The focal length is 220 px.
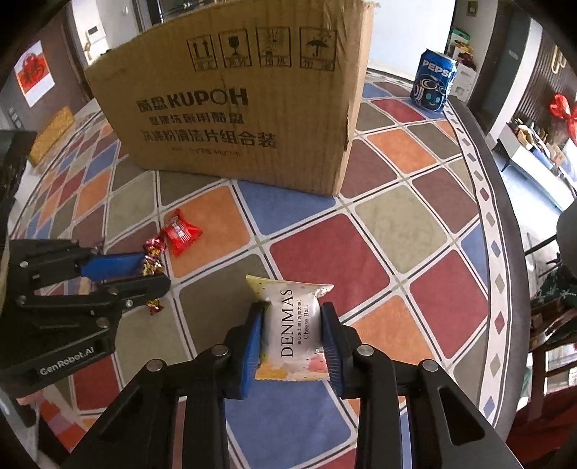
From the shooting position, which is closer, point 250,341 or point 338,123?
point 250,341

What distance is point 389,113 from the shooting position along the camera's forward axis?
0.813 ft

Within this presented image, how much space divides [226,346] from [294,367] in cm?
3.8

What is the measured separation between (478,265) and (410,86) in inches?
15.72

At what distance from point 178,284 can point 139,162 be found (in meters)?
0.158

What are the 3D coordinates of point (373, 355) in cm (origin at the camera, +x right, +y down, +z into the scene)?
(2.9, 3.9, 7.0)

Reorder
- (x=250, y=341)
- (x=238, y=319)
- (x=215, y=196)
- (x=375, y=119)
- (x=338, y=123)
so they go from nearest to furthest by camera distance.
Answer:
(x=250, y=341), (x=338, y=123), (x=238, y=319), (x=215, y=196), (x=375, y=119)

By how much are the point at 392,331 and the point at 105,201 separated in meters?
0.318

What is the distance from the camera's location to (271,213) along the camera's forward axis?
6.82 inches

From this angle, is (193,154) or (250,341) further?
(193,154)

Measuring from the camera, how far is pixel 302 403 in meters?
0.112

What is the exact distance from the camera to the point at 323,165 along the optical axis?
0.472 feet

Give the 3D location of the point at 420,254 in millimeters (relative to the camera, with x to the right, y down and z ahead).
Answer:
(101, 4, 154)

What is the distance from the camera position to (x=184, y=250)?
158mm

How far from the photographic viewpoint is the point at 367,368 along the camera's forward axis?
6.6cm

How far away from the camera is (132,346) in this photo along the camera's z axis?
0.126 meters

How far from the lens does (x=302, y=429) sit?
103mm
